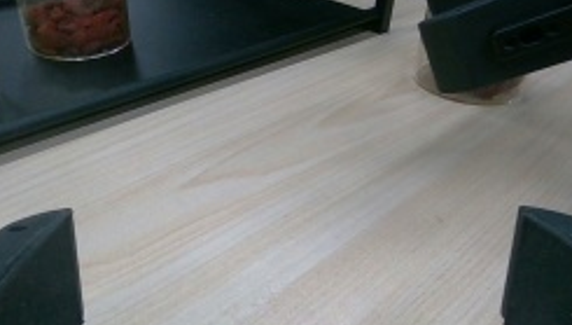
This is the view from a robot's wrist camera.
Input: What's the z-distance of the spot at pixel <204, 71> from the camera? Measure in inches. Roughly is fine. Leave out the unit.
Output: 12
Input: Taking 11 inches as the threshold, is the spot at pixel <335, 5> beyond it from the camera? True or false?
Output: True
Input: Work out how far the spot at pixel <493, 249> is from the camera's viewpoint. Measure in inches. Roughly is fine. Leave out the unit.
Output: 8
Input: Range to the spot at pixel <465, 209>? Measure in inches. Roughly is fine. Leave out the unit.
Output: 8
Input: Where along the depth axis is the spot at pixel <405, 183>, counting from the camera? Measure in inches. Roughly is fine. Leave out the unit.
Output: 9
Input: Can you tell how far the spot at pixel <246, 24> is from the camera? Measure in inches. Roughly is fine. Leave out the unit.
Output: 15
